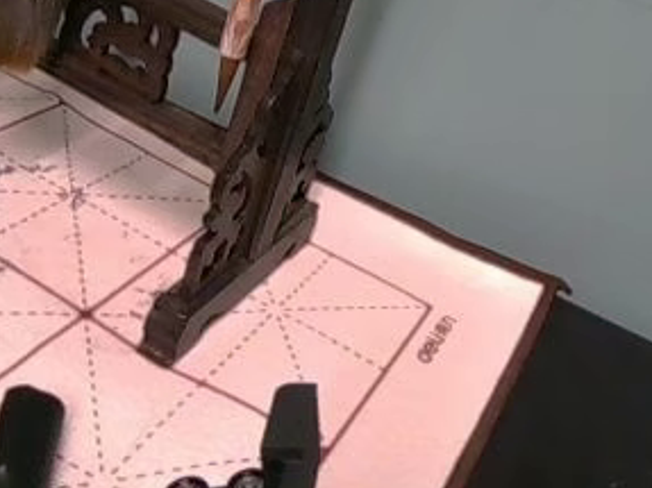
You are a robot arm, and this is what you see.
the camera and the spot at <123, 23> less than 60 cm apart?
yes
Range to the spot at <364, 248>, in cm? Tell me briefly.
The camera is 41.5 cm from the spot at <364, 248>.
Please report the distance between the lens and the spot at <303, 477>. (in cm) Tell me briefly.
Looks like 15.3 cm.
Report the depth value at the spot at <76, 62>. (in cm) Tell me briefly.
35.6 cm, roughly.
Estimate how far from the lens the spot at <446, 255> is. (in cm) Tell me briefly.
Looks like 42.6 cm.
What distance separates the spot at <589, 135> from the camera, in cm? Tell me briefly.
It's roughly 39.5 cm from the lens.
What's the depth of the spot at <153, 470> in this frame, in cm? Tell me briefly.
I'd estimate 29.6 cm.
